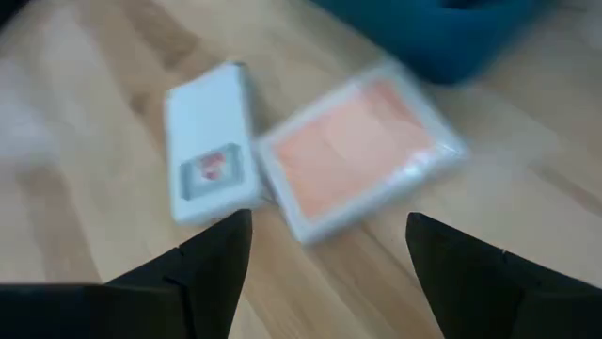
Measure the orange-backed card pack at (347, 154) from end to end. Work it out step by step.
True span ≈ 9.3 cm
Endpoints: (276, 198), (431, 104)
Span in pixels = sqrt((431 - 276)^2 + (198 - 104)^2) = 181 px
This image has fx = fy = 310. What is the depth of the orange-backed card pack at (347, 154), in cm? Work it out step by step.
Distance = focal length * true span / span in pixels = 310 * 9.3 / 181 = 15.9 cm
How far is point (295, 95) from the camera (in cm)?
20.5
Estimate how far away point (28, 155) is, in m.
0.296
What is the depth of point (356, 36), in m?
0.201
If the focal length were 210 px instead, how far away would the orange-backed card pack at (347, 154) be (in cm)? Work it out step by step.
Distance = focal length * true span / span in pixels = 210 * 9.3 / 181 = 10.8 cm
